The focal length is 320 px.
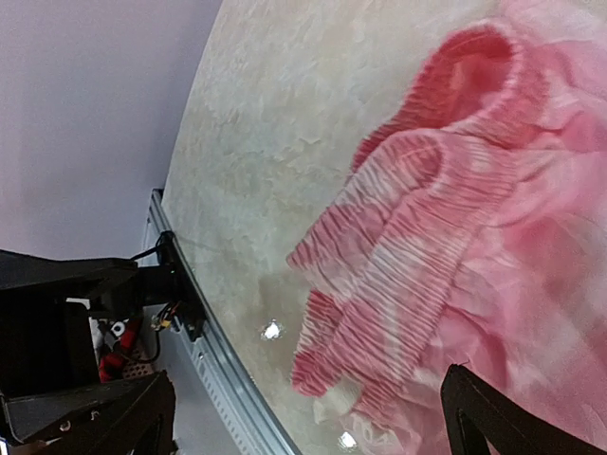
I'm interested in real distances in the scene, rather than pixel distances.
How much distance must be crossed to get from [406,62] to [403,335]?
17.5 centimetres

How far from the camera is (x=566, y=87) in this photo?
4.33 inches

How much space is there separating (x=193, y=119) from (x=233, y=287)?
26.6cm

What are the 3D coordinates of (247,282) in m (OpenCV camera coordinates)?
(-0.063, 0.061, 0.345)

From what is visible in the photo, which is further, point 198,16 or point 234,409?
point 198,16

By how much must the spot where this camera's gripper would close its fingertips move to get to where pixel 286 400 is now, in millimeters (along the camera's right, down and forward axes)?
(-20, 127, 207)

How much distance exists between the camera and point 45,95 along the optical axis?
363 millimetres

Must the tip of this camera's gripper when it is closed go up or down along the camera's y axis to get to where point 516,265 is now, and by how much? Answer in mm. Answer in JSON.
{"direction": "up", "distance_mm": 35}

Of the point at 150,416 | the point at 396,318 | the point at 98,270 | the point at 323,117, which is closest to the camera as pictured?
the point at 150,416

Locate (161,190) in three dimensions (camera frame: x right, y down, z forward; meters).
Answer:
(-0.292, -0.074, 0.614)

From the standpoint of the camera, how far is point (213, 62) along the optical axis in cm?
41.2

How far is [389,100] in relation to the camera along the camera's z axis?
21.0 cm

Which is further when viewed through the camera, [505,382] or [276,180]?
[276,180]

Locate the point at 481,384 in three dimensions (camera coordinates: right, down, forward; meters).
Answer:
(0.050, 0.045, 0.075)

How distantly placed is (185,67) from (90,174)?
258 millimetres

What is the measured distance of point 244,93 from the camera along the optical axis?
0.349 meters

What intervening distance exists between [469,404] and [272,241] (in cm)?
25.1

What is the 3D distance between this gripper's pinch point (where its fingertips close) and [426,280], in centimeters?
7.3

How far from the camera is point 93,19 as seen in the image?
0.342 m

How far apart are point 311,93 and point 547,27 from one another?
19.7cm

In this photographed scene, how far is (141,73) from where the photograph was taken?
0.443 meters

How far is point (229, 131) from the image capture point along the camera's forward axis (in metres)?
0.372

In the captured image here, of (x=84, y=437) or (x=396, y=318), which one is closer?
(x=84, y=437)

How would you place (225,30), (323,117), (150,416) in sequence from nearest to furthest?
1. (150,416)
2. (323,117)
3. (225,30)

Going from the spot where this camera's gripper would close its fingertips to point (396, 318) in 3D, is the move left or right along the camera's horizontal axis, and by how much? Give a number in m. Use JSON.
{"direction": "right", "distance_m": 0.040}

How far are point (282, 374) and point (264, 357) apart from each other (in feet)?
0.107

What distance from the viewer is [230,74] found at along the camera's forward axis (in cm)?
37.4
